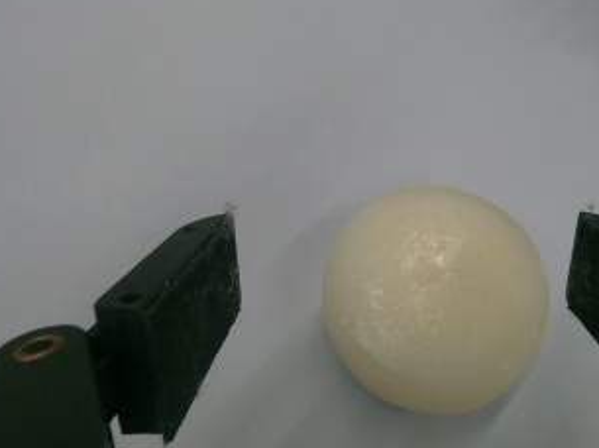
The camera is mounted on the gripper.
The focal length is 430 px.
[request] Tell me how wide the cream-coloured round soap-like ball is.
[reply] 6.2 cm
